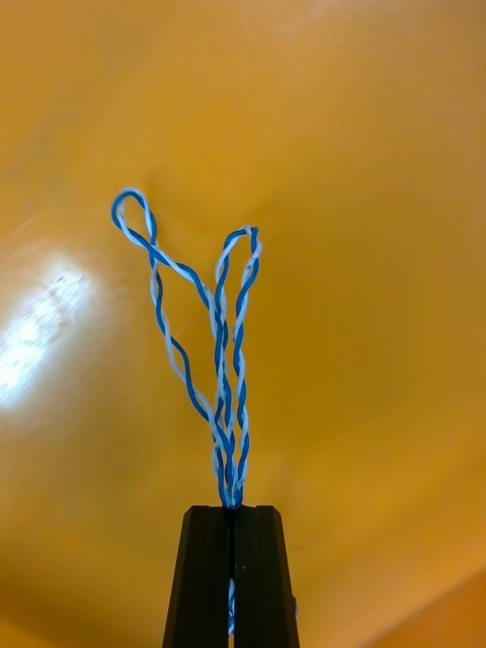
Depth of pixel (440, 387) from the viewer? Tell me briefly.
About 12.2 centimetres from the camera.
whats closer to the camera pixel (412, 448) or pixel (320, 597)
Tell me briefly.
The nearer one is pixel (412, 448).
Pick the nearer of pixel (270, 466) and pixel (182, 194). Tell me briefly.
That's pixel (182, 194).
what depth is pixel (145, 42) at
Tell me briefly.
Its depth is about 9.0 centimetres.
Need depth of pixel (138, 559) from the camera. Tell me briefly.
It's about 15.1 centimetres away.
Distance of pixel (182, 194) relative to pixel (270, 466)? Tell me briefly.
I get 9.0 centimetres.
